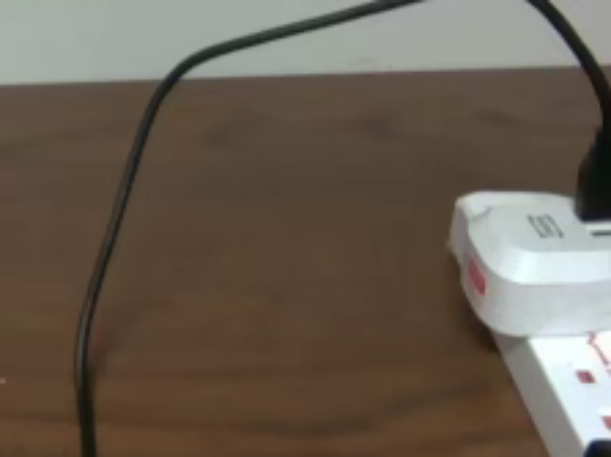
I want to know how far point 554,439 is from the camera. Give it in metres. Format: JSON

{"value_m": 0.328}

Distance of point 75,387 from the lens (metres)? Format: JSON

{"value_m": 0.343}

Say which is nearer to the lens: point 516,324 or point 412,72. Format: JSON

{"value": "point 516,324"}

